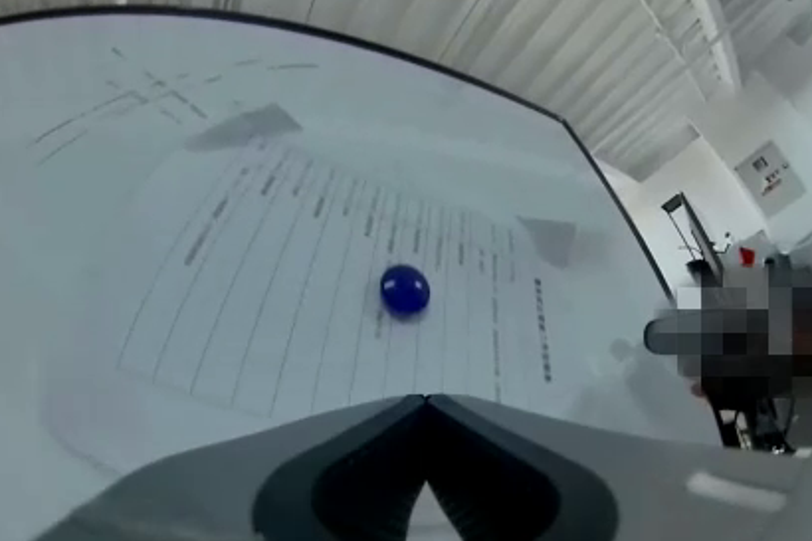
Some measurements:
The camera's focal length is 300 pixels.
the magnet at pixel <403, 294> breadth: 2.8 cm
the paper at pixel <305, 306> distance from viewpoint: 13.9 cm
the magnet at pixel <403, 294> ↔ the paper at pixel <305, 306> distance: 5.1 cm
